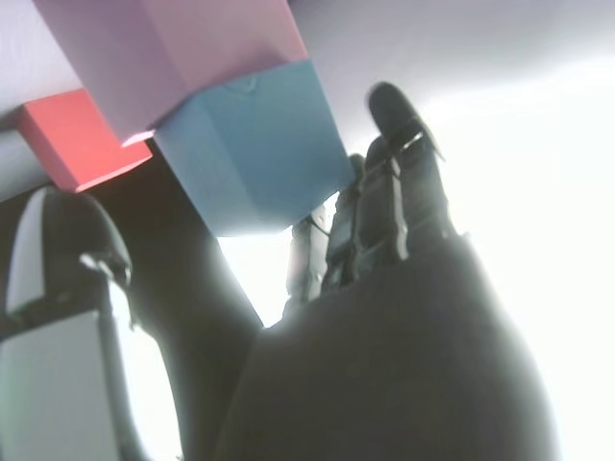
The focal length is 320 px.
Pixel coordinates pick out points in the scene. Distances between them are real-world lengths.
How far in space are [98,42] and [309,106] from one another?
2.82 inches

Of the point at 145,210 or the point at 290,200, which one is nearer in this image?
the point at 290,200

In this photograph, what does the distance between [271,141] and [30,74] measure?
0.569 feet

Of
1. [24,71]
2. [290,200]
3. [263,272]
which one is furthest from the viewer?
[263,272]

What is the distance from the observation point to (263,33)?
107mm

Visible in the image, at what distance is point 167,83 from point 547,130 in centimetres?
20.2

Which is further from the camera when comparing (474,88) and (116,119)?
(474,88)

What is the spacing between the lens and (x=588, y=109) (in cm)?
17.0

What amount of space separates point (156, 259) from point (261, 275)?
0.252 meters

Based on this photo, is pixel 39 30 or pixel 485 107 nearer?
pixel 39 30

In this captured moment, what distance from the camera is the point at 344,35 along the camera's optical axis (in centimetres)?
21.2

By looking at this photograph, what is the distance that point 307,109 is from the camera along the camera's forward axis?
11.9cm

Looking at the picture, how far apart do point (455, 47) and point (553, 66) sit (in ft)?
0.175

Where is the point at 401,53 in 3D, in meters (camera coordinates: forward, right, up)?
(0.201, 0.046, 0.123)

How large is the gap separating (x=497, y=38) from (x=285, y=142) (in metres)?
0.141

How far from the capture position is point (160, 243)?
0.620 m

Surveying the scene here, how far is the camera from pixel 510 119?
0.194 m

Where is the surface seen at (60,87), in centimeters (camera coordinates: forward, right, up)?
(21.0, -18.3, 10.7)

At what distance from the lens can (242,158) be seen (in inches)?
4.03

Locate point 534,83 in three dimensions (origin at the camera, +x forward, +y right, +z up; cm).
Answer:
(17.4, 11.5, 9.0)

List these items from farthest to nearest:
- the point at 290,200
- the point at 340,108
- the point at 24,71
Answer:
1. the point at 340,108
2. the point at 24,71
3. the point at 290,200

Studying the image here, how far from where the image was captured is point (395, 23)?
0.189 m

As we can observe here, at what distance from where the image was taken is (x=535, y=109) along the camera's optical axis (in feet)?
0.601
